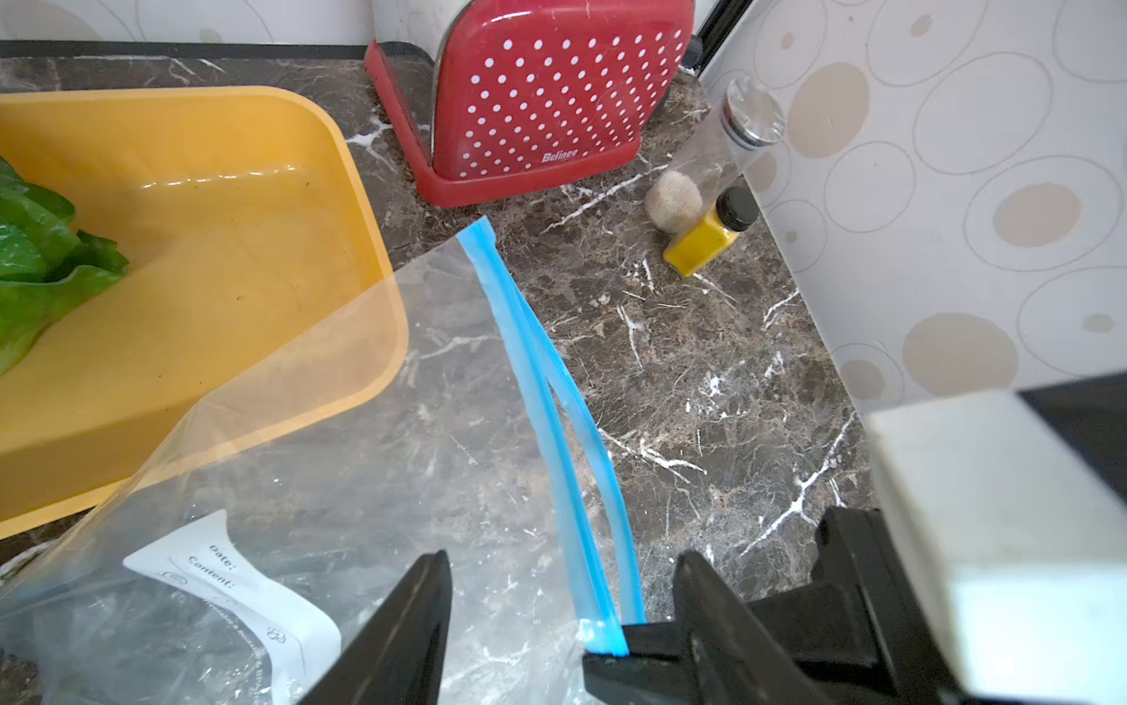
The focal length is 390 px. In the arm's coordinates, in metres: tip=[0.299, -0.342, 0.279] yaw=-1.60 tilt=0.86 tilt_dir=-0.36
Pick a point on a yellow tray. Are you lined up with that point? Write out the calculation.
Yellow tray: at (244, 153)
Going straight down, the gripper lands at: (449, 521)
Gap right in the picture ≈ -0.194 m
Gap up in the picture ≈ 0.275 m
Picture right, in the arm's axes = (cos(yaw), sin(yaw)) = (cos(-1.60), sin(-1.60)) = (-0.029, -1.000)
Picture up, in the arm's axes = (-sin(yaw), cos(yaw)) = (1.000, -0.029)
Move = gap right · picture right + gap up · picture up = -0.194 · (-0.029, -1.000) + 0.275 · (1.000, -0.029) = (0.281, 0.186) m
New position = tip + move = (0.299, -0.342) + (0.281, 0.186) = (0.580, -0.156) m
Distance to move = √(0.281² + 0.186²) = 0.337 m
Lined up (within 0.02 m)? 0.337 ≥ 0.02, so no
